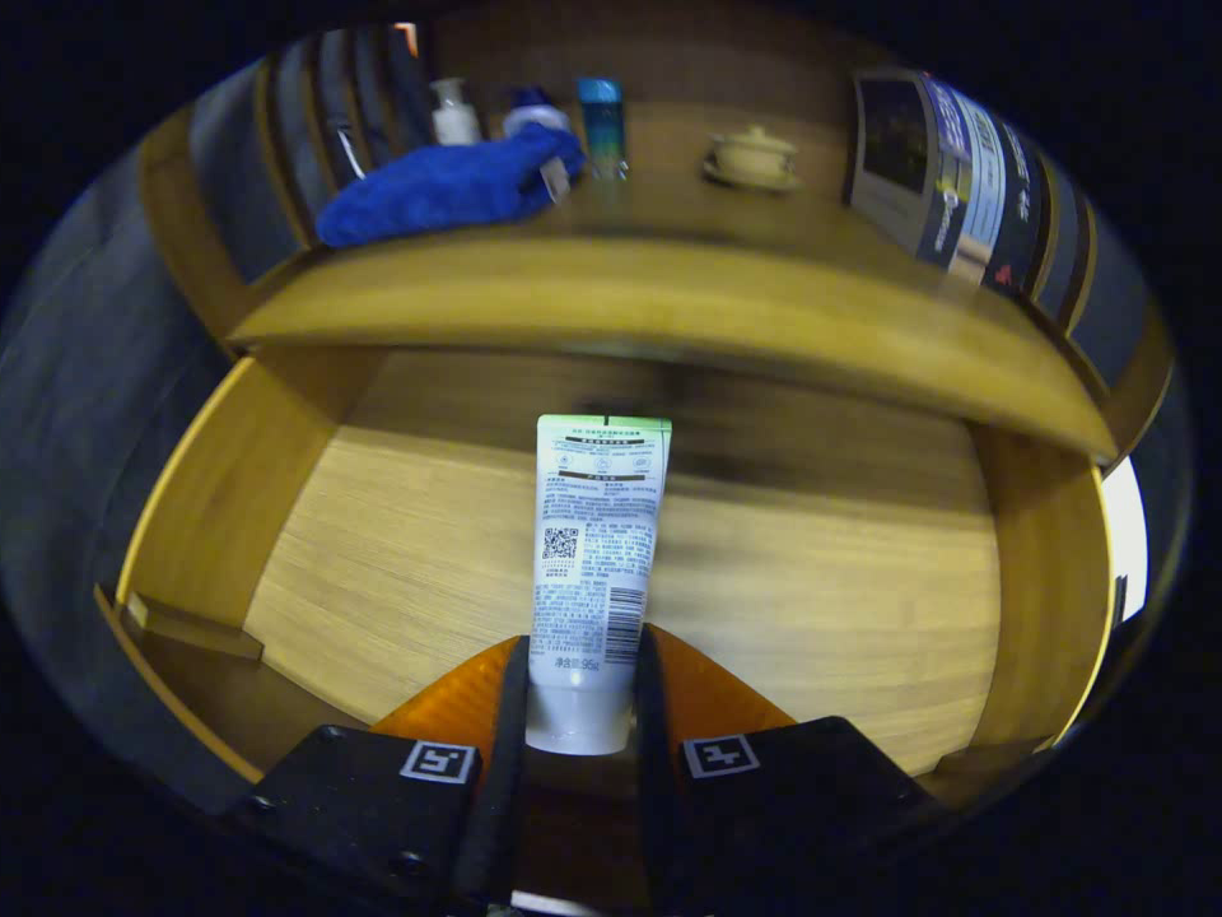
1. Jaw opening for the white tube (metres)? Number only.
0.036
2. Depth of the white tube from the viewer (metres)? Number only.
0.128
